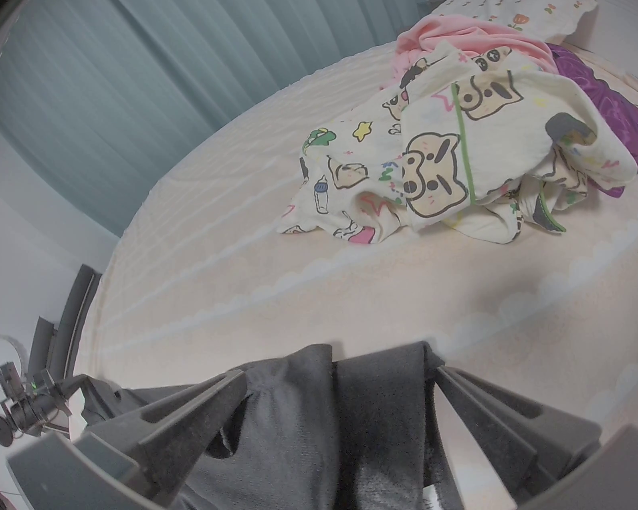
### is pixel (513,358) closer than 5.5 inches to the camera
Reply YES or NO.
YES

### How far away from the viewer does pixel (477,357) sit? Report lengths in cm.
approx. 8.4 centimetres

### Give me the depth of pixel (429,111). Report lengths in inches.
approx. 4.0 inches

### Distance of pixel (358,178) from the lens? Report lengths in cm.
approx. 12.3 centimetres

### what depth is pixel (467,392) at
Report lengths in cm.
approx. 5.6 centimetres

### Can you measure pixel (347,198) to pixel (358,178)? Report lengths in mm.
approx. 15 millimetres

